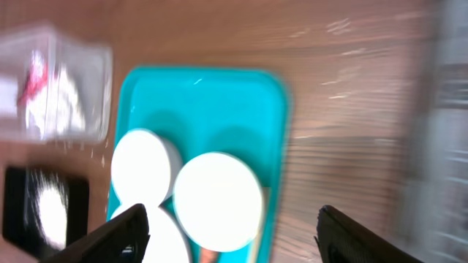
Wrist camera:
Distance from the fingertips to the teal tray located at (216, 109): 26.3 cm.
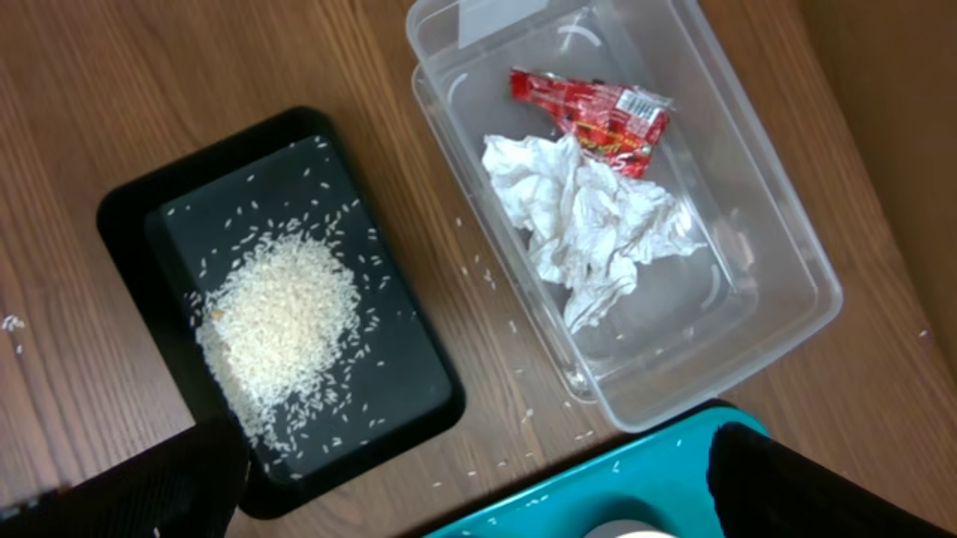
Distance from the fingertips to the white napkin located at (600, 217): 30.9 cm.
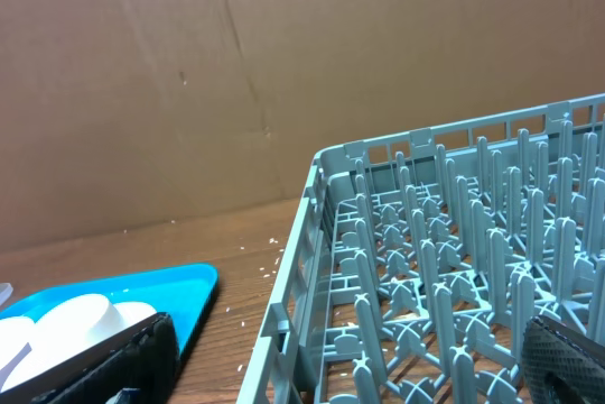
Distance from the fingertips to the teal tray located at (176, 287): 43.0 cm.
